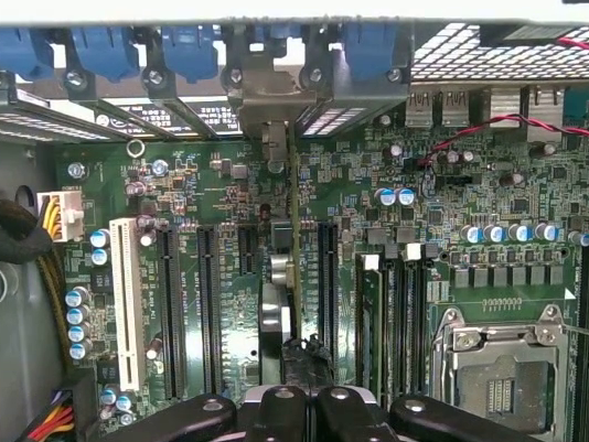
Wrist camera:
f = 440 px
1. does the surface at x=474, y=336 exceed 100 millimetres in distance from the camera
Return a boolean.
True
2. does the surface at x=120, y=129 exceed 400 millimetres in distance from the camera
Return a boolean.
False
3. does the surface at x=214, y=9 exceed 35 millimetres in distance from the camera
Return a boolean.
True
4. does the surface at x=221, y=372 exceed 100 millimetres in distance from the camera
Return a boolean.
True
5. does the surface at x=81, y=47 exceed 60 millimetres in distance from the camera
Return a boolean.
True
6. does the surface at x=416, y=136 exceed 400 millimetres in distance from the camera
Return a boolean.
False
